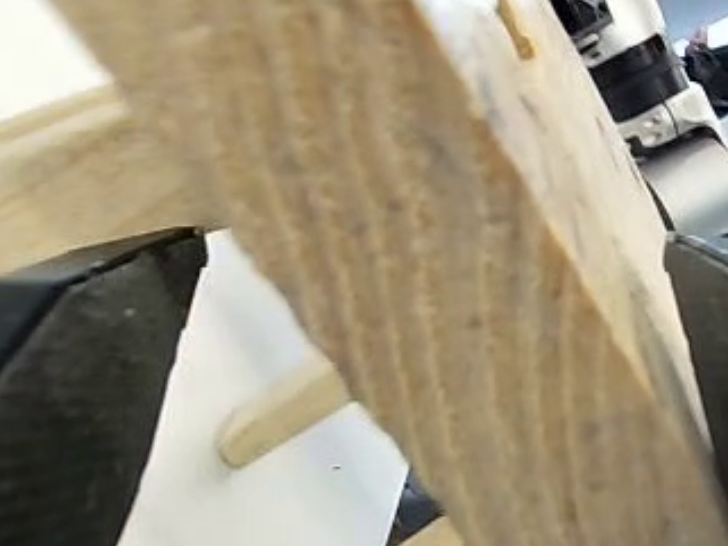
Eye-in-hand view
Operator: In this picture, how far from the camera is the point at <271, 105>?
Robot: 6.8 centimetres
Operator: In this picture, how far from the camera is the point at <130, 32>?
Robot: 6.9 centimetres
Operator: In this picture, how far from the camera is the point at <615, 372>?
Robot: 6.8 centimetres
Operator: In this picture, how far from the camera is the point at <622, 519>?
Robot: 7.4 centimetres
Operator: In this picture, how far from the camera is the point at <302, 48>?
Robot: 6.5 centimetres
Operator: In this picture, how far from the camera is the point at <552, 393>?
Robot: 7.1 centimetres
